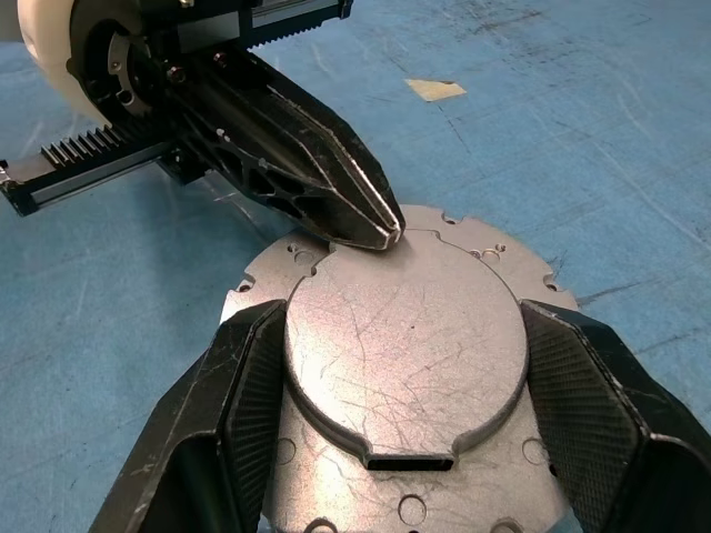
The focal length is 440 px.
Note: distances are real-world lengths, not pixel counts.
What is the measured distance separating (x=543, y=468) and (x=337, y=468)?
3.8 centimetres

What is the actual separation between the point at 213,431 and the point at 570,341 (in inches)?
2.46

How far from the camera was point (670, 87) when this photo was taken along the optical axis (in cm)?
24.0

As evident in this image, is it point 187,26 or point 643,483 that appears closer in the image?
point 643,483

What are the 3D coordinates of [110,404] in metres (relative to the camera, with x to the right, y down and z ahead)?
(-0.076, 0.043, 0.138)

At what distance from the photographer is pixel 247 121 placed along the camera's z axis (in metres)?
0.110

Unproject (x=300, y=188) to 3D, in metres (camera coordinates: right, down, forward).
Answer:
(-0.012, -0.019, 0.106)

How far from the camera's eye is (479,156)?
20.7cm

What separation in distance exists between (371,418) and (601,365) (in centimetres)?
3.9

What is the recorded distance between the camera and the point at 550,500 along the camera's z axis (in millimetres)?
77

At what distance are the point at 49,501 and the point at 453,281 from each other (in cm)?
12.6

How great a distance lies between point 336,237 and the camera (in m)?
0.108

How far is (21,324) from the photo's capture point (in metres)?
0.160

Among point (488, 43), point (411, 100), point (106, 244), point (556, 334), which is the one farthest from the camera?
point (488, 43)

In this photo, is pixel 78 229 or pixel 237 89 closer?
pixel 237 89

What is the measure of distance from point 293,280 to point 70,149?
0.070 metres

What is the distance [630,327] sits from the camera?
0.480 ft

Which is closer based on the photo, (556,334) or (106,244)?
(556,334)

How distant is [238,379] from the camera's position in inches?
2.79

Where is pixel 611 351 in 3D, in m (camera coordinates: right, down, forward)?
(0.044, 0.014, 0.073)

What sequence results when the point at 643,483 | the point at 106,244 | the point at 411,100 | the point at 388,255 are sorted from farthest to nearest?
the point at 411,100 → the point at 106,244 → the point at 388,255 → the point at 643,483

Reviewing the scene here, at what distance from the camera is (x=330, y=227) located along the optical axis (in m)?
0.108

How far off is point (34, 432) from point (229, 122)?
113mm
